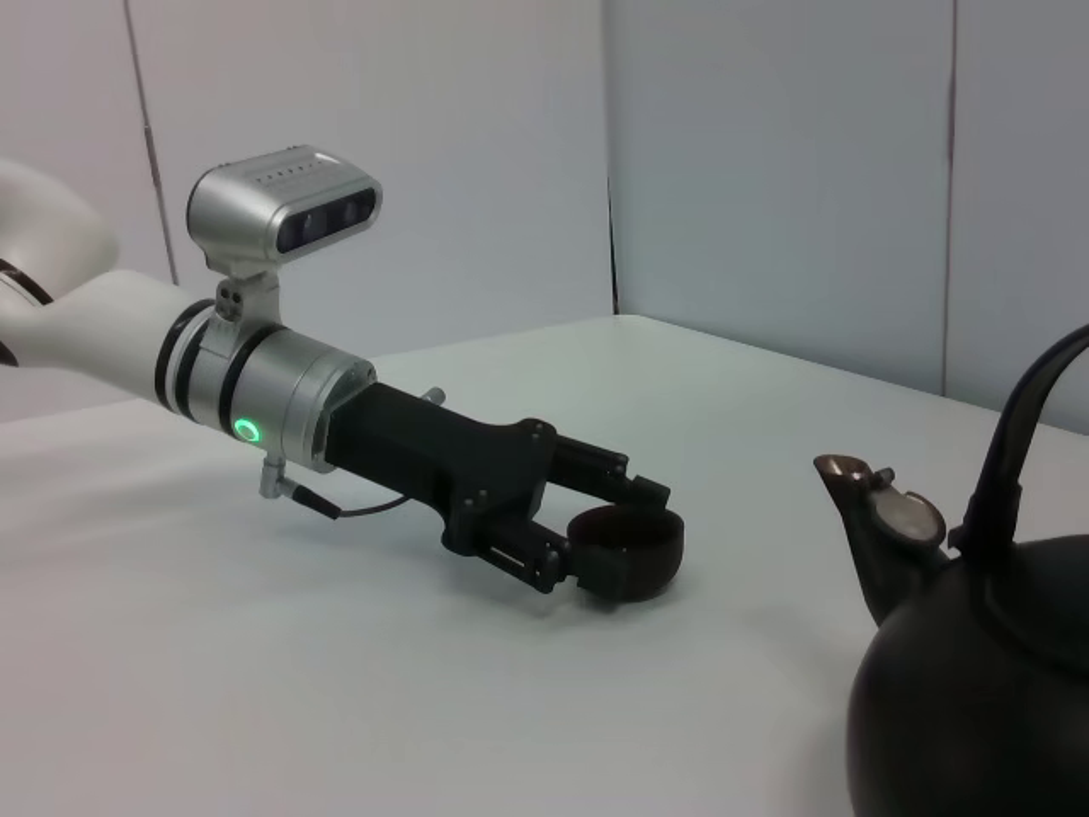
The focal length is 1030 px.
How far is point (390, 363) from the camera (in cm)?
88.5
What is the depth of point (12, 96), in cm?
73.7
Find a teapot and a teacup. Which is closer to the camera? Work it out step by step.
Teapot: at (987, 698), depth ≈ 21.5 cm
Teacup: at (625, 550), depth ≈ 42.9 cm
Comparison: 21.5 < 42.9
Closer: teapot
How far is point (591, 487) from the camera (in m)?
0.467
